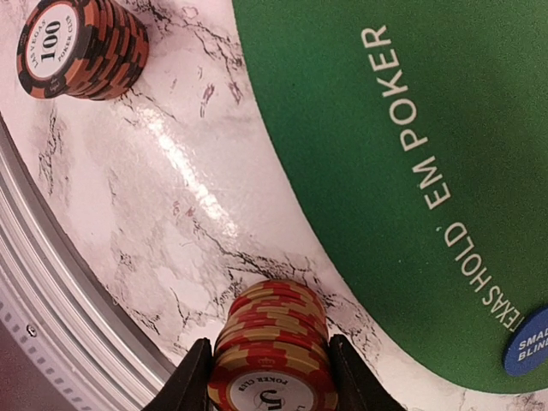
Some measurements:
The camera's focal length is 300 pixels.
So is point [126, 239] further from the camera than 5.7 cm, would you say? Yes.
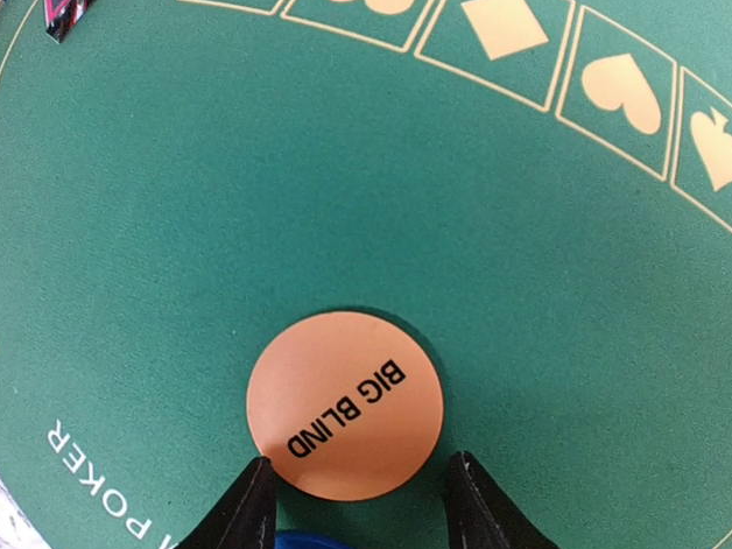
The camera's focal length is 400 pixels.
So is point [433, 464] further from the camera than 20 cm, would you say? No.
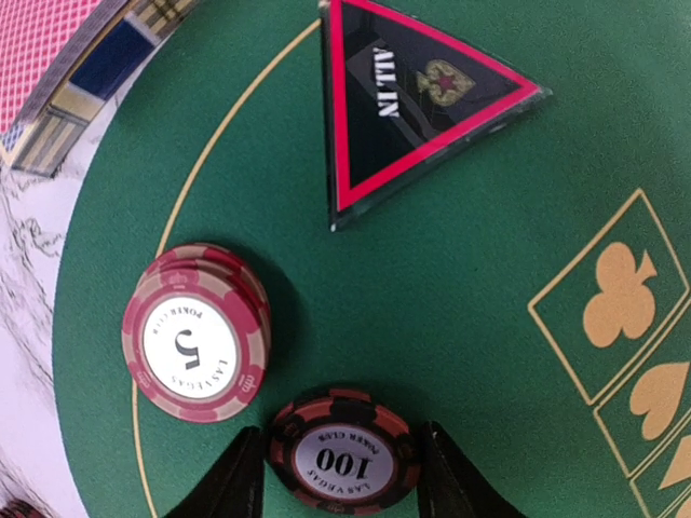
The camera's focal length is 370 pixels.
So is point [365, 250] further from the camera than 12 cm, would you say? No.
